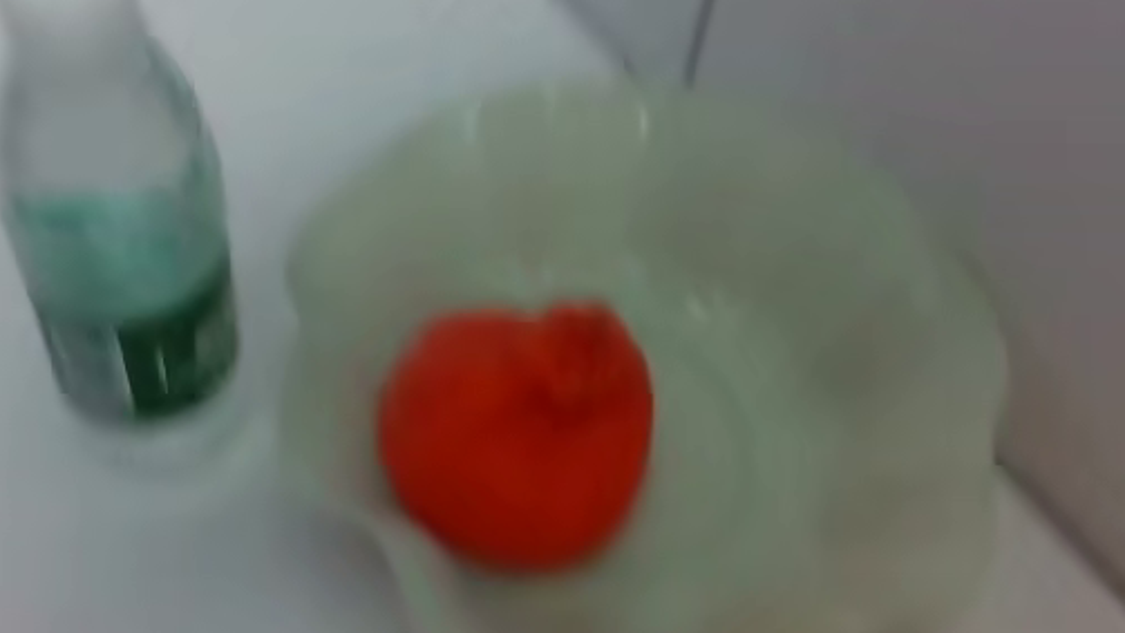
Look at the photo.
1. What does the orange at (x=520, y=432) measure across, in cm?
8
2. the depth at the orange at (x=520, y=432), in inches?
15
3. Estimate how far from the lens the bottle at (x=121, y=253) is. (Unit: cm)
36
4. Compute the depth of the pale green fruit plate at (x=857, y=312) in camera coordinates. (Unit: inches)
17
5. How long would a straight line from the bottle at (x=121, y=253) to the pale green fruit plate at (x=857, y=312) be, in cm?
24
